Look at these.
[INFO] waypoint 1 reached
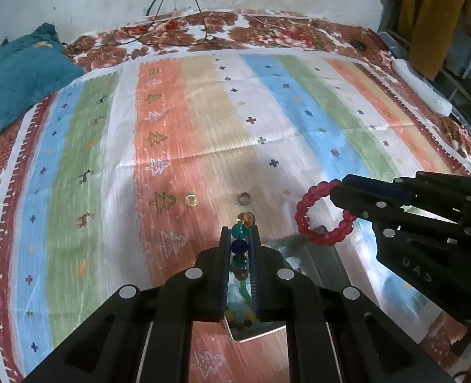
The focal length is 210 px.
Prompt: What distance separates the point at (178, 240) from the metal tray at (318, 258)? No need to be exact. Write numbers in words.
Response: eighteen centimetres

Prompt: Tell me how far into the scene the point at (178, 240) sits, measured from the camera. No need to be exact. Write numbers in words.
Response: twenty-seven centimetres

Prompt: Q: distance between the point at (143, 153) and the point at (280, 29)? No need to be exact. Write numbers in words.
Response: eighty-one centimetres

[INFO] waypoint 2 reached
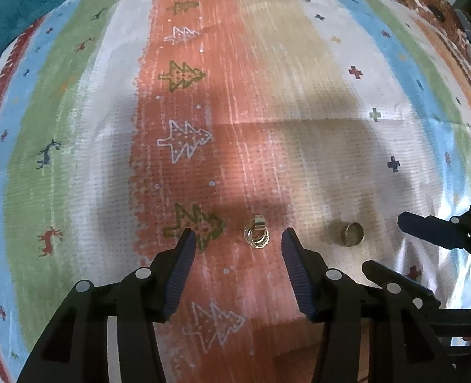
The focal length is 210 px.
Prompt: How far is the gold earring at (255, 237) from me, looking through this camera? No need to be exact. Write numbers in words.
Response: fourteen centimetres

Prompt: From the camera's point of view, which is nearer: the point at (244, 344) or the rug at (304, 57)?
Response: the point at (244, 344)

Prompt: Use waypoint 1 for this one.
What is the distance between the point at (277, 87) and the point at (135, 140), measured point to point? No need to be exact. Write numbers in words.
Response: thirty-seven centimetres

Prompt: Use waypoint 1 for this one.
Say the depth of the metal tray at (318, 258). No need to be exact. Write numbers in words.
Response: twenty-five centimetres

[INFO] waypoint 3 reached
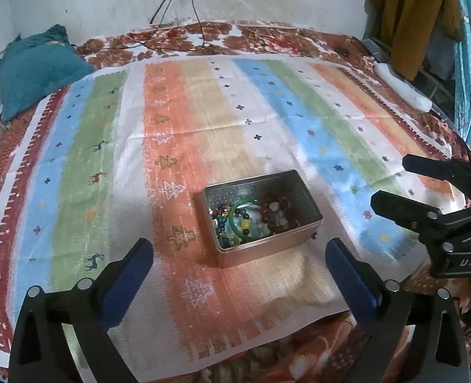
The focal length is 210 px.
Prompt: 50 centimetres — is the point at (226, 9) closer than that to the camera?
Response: nope

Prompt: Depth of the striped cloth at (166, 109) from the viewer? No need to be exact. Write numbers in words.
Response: forty-six centimetres

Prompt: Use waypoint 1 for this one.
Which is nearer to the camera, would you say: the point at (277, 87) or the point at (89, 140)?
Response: the point at (89, 140)

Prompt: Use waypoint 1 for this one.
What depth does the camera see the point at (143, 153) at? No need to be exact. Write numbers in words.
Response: thirty-five centimetres

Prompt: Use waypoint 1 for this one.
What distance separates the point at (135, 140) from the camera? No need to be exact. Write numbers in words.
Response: thirty-six centimetres

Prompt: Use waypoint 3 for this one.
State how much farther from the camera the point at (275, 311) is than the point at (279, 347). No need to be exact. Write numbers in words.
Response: seven centimetres

